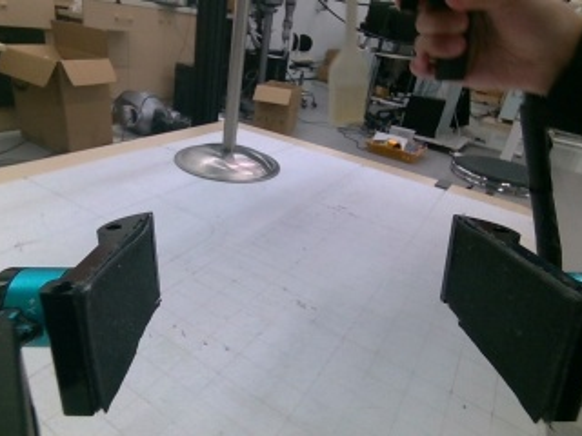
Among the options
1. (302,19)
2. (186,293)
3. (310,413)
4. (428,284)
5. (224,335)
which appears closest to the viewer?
(310,413)

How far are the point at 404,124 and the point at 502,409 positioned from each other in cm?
336.3

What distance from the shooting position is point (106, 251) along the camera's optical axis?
0.247 feet

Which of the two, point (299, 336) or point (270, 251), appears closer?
point (299, 336)

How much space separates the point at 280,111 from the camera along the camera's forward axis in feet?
9.69

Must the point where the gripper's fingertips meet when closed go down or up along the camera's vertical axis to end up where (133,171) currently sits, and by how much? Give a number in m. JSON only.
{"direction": "up", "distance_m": 0.065}

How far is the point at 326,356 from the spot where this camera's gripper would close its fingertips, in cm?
16.7

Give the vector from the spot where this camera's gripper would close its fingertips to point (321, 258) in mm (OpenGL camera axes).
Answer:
(26, -30, -253)

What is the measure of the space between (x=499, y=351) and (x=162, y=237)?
12.39 inches

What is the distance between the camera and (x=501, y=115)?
4.40m

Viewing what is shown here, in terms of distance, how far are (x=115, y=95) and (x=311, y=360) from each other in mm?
2892

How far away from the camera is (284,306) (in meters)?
0.30

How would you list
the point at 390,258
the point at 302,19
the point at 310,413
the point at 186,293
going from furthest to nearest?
the point at 302,19 > the point at 390,258 > the point at 186,293 > the point at 310,413

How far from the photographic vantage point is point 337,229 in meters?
0.42

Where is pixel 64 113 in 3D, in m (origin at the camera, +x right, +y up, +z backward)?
(-1.177, 0.544, -1.959)

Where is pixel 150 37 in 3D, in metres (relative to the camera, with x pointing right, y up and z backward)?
(-1.063, 1.364, -2.887)

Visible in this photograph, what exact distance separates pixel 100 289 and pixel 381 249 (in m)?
0.35

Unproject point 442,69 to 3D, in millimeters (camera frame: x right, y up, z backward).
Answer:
(122, 120, -329)

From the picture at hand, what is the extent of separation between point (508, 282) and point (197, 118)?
1.55m

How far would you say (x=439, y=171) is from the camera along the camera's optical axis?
9.174 feet

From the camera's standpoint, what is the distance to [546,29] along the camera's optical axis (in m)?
0.30

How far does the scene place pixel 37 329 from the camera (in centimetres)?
7.0

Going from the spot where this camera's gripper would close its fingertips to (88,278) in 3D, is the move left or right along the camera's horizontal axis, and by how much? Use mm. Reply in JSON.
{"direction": "left", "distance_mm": 36}

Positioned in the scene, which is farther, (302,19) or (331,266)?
(302,19)

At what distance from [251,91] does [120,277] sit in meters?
3.79

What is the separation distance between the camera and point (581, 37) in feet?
0.99

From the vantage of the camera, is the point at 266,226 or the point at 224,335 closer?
the point at 224,335
